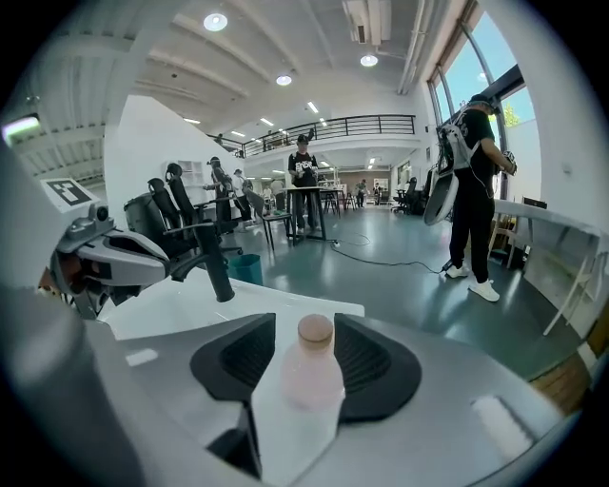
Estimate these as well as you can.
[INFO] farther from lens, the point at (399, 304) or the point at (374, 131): point at (374, 131)
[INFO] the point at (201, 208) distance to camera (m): 1.59
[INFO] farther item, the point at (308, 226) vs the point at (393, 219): point at (393, 219)
